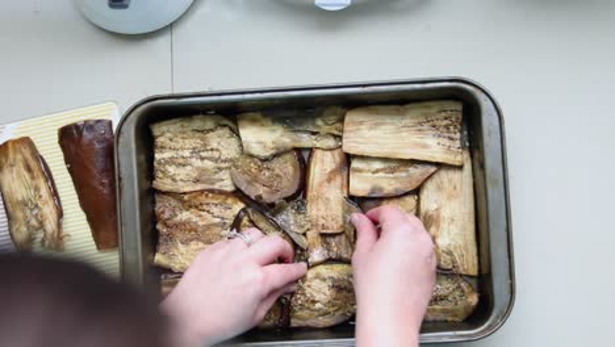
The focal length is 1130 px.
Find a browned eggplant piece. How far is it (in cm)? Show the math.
Position in the image: (93, 175)
Edges: (82, 121), (108, 249)
Size in the image = √((108 - 82)² + (249 - 121)²) = 131 px
True size ≈ 13.0 cm
Distance = focal length × true size / size in the image = 1130 × 13.0 / 131 = 112.1 cm
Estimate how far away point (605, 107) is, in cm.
113.6
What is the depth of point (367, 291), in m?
0.991
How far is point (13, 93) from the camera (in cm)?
117.9
